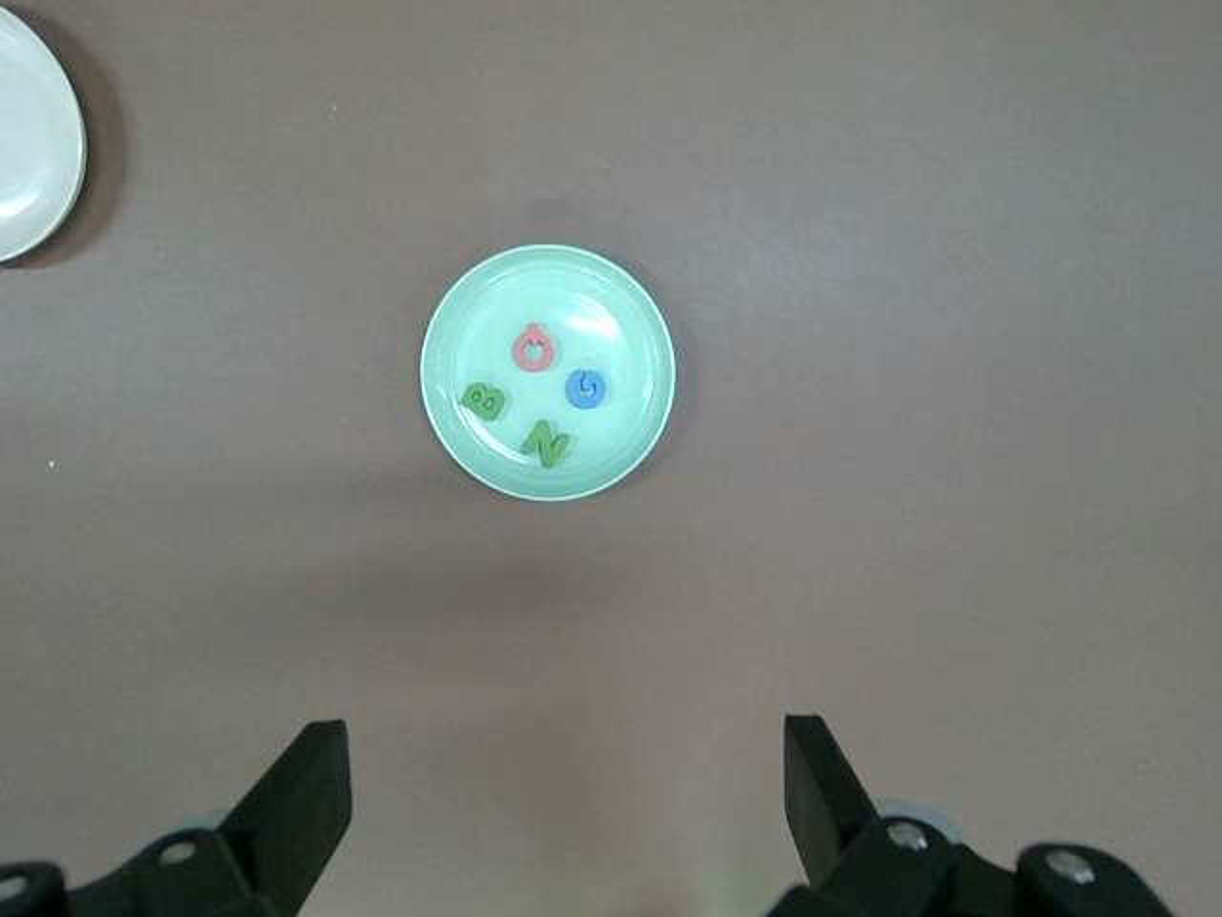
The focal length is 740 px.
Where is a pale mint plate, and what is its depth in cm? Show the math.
Location: (623, 316)
Endpoints: (548, 245), (548, 501)
Span in the image = 501 - 245 = 256 px
True span ≈ 19.9 cm
Distance from the camera = focal length · true span / span in the image = 740 · 19.9 / 256 = 57.5 cm
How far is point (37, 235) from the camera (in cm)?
57.2
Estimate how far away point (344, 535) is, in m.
0.622
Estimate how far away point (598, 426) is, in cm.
59.9
